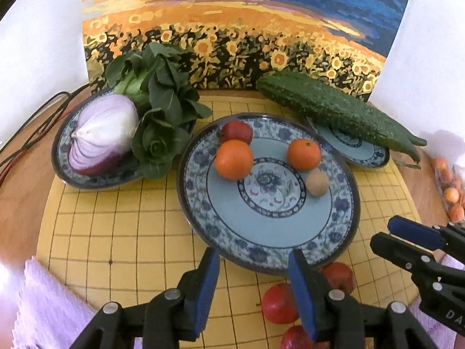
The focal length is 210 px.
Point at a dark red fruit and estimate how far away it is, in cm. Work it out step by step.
Position in the image: (235, 129)
Edge pixels: (219, 131), (253, 133)
Span in pixels = √((253 - 219)² + (133 - 131)²) = 34 px
True span ≈ 3.2 cm
Distance = focal length × true span / span in pixels = 210 × 3.2 / 34 = 19.8 cm
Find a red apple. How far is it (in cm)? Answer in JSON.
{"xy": [279, 309], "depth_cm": 12.6}
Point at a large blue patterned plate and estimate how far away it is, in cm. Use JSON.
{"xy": [256, 218], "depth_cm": 17.9}
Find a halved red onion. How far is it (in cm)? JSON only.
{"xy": [102, 135], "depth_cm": 13.8}
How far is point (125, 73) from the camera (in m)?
0.158
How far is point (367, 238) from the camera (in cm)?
19.9
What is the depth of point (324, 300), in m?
0.074
